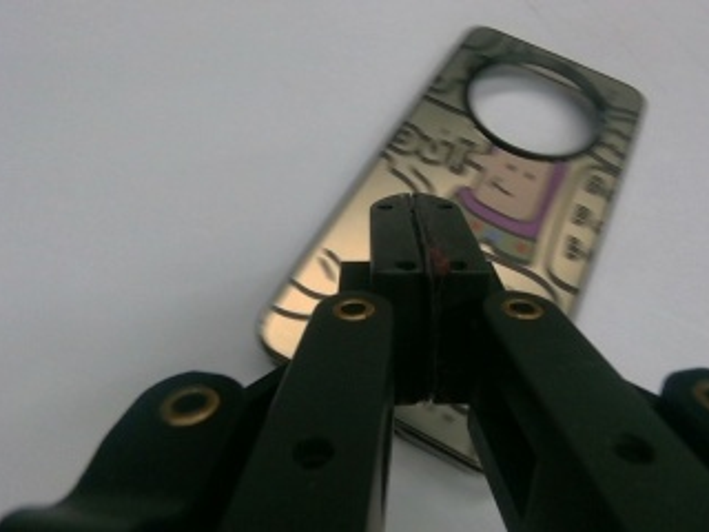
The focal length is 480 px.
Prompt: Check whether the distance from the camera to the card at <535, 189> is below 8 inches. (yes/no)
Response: yes

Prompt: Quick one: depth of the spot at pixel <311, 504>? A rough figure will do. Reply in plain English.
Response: Approximately 2 inches.

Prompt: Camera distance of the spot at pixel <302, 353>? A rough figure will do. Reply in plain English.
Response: That's 3 inches.

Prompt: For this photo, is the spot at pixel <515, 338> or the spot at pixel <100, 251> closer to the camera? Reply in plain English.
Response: The nearer one is the spot at pixel <515, 338>.

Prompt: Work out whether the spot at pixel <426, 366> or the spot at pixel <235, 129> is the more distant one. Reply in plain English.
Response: The spot at pixel <235, 129> is farther.

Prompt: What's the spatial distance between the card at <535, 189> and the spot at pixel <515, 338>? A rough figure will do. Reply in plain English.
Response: Around 4 inches, point to point.

